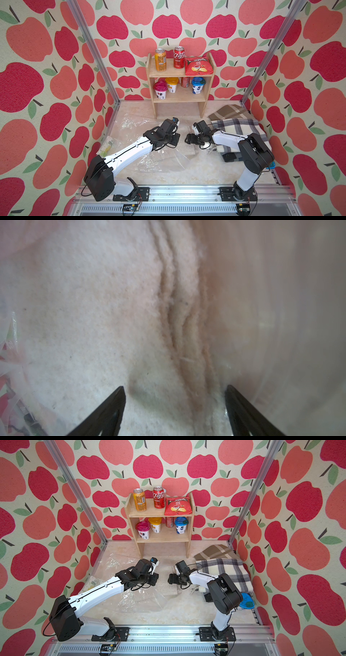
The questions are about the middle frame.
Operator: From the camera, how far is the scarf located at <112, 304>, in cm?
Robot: 9.6 cm
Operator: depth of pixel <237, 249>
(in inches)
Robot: 3.3 in
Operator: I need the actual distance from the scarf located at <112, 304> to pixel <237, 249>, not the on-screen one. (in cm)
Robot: 10.0 cm
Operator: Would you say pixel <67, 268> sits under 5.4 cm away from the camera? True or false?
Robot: False
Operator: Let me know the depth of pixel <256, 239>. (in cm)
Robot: 8.0 cm
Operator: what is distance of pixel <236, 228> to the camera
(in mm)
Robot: 83 mm
